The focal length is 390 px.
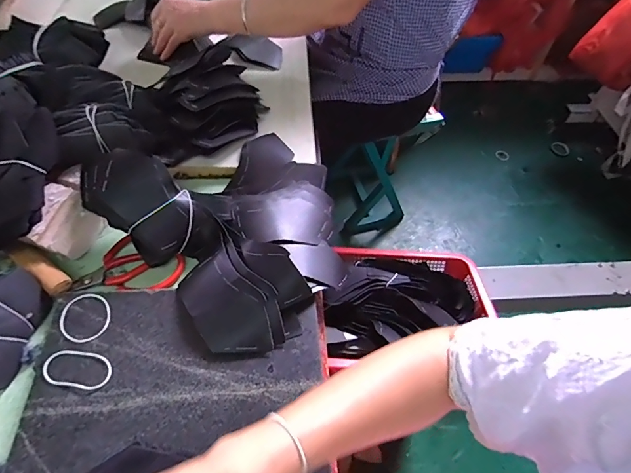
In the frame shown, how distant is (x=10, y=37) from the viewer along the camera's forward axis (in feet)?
2.12

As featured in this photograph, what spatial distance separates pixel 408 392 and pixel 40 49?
2.526 ft

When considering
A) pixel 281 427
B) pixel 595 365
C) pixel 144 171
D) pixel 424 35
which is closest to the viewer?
pixel 595 365

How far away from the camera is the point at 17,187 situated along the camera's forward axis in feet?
1.46

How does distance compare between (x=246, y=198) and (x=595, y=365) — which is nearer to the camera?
(x=595, y=365)

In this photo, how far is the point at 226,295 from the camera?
0.44m

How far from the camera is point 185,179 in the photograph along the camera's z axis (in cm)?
60.8

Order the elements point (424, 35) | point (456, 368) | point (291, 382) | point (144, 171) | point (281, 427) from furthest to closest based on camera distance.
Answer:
point (424, 35)
point (144, 171)
point (291, 382)
point (456, 368)
point (281, 427)

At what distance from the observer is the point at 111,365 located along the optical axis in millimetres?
411

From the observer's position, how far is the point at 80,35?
67.8cm

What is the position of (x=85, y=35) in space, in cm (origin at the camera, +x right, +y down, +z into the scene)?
(-40.8, -35.7, 68.5)

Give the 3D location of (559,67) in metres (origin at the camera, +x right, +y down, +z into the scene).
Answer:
(1.371, -0.951, 2.163)

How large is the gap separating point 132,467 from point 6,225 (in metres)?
0.31

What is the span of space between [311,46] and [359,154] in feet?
1.76

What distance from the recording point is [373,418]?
0.28 m

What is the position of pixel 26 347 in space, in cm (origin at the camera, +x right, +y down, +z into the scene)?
(-32.3, 12.4, 43.1)

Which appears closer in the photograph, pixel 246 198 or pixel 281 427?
pixel 281 427

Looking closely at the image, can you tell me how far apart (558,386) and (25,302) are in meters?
0.51

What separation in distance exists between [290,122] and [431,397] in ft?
1.66

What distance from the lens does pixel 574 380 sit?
8.28 inches

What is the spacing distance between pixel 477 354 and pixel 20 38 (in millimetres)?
835

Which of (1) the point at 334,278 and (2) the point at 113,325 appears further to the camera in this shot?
(1) the point at 334,278

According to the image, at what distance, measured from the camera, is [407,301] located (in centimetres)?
68.2
